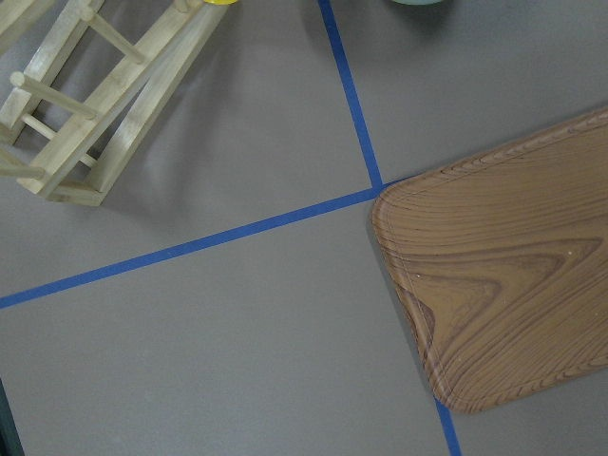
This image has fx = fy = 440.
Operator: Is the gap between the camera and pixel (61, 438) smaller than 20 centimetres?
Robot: nope
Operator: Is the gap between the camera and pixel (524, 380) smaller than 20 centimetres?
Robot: nope
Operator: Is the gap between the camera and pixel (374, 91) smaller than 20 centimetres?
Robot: nope
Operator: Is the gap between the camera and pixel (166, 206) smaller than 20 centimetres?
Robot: nope
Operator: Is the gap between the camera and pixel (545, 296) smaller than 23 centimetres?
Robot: nope
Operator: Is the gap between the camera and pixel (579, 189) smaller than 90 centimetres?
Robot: yep
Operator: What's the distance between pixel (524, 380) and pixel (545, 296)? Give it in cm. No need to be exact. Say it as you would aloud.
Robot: eight centimetres
